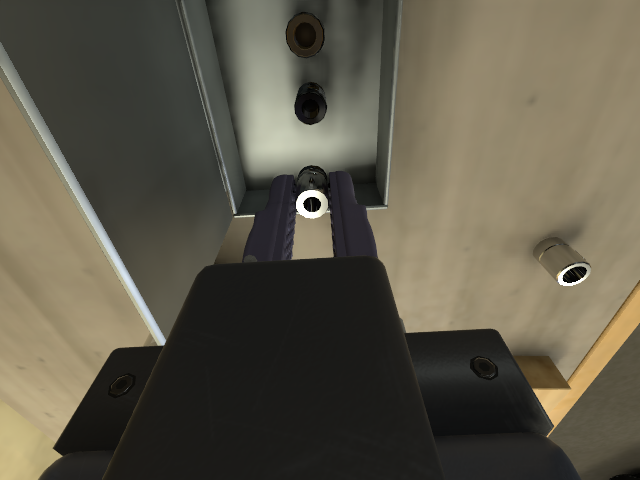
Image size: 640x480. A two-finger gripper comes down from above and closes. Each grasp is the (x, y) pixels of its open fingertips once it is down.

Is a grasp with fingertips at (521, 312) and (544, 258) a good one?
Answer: No

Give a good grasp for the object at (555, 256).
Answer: [[526, 270], [581, 234]]

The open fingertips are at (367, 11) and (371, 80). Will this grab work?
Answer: No

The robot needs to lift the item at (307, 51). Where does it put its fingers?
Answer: [[269, 38], [343, 33]]

